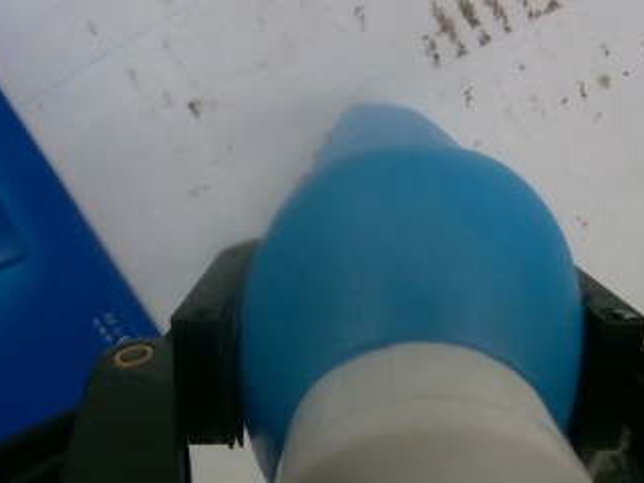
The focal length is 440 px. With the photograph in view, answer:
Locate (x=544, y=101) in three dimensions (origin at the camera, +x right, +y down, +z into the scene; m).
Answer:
(0.106, -0.067, 0.203)

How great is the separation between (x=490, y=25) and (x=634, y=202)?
0.379 ft

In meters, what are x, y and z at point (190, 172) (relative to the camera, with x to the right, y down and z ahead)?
(-0.068, -0.036, 0.228)

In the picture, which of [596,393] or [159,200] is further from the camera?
[159,200]

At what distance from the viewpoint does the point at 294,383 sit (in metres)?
0.069

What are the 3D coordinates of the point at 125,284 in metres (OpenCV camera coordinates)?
(-0.109, 0.024, 0.247)

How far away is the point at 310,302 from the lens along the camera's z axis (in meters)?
0.070

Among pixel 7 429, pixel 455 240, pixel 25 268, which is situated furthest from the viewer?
pixel 25 268

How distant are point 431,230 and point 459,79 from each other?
0.161 m

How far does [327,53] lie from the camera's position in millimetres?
205

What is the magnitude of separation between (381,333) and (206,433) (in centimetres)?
3.7

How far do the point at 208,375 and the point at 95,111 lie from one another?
195 millimetres

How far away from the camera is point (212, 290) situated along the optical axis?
0.273ft

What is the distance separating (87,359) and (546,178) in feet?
0.773

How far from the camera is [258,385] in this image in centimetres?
7.4

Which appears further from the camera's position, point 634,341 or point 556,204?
point 556,204

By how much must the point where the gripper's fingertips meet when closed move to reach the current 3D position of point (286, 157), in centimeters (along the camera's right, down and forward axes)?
(-3.2, -5.0, 10.8)

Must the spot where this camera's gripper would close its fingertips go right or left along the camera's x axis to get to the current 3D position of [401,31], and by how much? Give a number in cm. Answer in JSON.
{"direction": "right", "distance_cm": 2.2}

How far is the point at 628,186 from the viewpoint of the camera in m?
0.212

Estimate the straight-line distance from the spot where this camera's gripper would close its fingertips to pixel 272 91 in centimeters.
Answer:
13.3

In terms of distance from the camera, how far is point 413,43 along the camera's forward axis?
20.0 cm

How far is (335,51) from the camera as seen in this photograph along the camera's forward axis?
0.669 feet

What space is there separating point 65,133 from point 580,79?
0.833 feet

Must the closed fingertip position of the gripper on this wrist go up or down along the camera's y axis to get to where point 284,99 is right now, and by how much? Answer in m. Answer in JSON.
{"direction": "up", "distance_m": 0.076}

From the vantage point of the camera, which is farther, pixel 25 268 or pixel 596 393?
pixel 25 268

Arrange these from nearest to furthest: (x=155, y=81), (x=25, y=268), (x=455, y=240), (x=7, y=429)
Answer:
1. (x=455, y=240)
2. (x=7, y=429)
3. (x=25, y=268)
4. (x=155, y=81)

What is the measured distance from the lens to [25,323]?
0.597 ft
